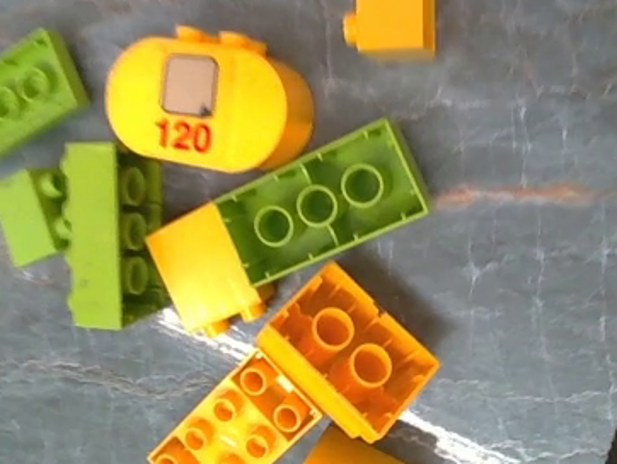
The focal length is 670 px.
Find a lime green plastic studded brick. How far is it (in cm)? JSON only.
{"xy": [16, 96], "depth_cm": 25.7}
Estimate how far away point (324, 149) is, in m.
0.208
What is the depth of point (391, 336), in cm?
21.6
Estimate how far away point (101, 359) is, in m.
0.266
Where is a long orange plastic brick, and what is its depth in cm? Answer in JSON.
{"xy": [334, 343], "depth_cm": 21.1}
